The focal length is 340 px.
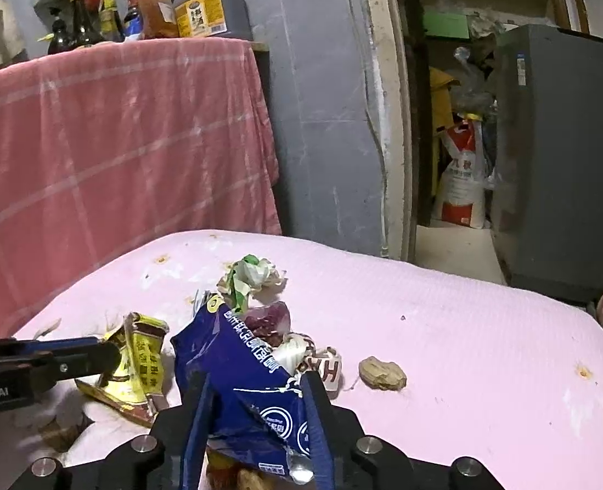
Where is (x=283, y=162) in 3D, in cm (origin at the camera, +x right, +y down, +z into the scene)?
(-3.5, -17.6, 70.7)

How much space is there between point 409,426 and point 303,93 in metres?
0.619

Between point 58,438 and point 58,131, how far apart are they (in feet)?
0.946

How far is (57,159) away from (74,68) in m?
0.104

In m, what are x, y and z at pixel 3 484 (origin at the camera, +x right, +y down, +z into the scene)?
(-0.150, 0.119, 0.086)

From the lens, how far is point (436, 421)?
135 mm

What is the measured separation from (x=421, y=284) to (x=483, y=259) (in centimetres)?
113.9

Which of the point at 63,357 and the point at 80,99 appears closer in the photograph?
the point at 63,357

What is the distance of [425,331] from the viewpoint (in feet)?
0.634

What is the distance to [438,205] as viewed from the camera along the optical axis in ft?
4.859

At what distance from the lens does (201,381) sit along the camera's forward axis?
0.101 metres

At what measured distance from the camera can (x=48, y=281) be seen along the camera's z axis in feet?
0.908

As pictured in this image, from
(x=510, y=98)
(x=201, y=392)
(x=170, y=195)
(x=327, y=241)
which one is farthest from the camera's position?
(x=510, y=98)

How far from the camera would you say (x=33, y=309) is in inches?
10.30

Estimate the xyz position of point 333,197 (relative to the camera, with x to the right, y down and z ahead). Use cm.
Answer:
(6.8, -10.0, 70.4)

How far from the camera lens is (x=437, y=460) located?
0.115m

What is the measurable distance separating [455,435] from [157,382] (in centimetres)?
15.2

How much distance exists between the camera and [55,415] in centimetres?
13.5

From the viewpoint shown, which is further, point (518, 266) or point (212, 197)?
point (518, 266)

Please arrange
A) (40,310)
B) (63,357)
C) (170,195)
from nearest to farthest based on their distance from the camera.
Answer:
(63,357), (40,310), (170,195)

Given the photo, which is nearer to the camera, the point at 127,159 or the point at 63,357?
the point at 63,357

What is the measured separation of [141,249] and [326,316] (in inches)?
8.63

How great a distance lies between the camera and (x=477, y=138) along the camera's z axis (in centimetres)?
130.6
